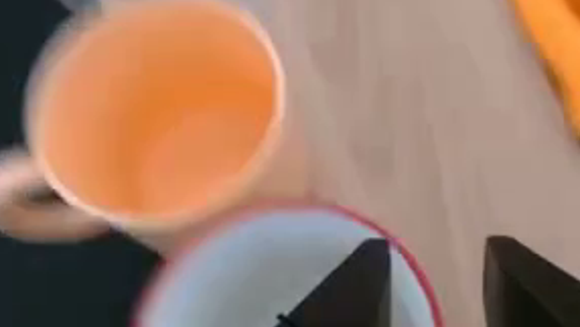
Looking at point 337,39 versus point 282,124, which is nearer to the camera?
point 282,124

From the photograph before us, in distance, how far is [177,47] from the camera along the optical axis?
0.250 metres

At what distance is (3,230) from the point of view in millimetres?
364

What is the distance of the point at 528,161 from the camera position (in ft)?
0.955

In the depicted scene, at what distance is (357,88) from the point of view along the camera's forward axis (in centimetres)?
31.5

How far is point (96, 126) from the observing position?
0.825 ft

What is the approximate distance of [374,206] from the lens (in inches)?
11.63

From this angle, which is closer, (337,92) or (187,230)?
(187,230)

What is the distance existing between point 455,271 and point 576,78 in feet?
0.345

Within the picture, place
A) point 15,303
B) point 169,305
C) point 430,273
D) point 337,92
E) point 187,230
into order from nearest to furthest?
point 169,305
point 187,230
point 430,273
point 337,92
point 15,303

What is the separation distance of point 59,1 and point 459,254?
0.282m

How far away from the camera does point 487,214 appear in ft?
0.940

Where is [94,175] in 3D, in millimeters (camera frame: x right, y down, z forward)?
(-70, 4, 247)

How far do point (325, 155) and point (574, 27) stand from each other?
0.134 metres

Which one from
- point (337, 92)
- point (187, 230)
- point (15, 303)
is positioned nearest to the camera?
point (187, 230)

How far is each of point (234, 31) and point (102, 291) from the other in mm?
173

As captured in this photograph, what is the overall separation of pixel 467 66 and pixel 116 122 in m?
0.163

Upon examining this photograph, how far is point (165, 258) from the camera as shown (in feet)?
1.132

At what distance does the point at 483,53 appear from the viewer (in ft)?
1.022

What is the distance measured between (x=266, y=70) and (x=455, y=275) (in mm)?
123

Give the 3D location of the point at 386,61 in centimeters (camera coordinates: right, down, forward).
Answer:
(4.8, -5.0, 31.7)

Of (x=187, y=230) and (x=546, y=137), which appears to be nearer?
(x=187, y=230)

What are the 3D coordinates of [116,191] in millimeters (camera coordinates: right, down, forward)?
(-65, 11, 259)
